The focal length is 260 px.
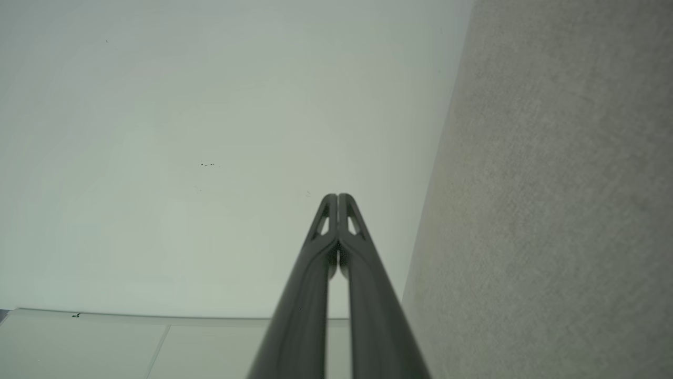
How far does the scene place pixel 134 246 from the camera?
0.738 metres

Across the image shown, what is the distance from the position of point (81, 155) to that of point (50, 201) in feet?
0.685

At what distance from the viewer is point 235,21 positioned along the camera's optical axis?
47.3 centimetres

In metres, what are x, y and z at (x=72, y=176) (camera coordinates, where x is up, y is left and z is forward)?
(0.024, 0.665, 0.625)

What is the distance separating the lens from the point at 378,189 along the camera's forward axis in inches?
25.97

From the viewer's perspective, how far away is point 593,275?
132mm

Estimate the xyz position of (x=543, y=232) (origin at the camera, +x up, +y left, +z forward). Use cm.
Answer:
(-3.1, -13.9, 16.6)

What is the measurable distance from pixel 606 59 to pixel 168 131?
694 millimetres

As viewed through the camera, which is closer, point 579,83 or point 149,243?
point 579,83

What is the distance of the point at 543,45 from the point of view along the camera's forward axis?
16.5 centimetres

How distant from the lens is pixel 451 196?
1.012 feet

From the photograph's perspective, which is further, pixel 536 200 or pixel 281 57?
pixel 281 57

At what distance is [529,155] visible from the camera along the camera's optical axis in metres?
0.179

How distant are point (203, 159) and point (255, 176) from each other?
0.126 metres

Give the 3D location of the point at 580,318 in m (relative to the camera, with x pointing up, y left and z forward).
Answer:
(-0.076, -0.141, 0.138)

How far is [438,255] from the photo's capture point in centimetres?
34.7

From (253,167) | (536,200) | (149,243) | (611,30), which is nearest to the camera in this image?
(611,30)

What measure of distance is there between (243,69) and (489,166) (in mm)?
486

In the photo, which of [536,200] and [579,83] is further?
[536,200]

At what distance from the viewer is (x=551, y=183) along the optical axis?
0.525 ft

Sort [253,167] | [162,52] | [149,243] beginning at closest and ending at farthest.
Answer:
1. [162,52]
2. [253,167]
3. [149,243]

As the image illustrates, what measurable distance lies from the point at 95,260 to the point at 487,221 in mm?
1059

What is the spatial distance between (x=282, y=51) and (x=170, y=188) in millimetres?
435
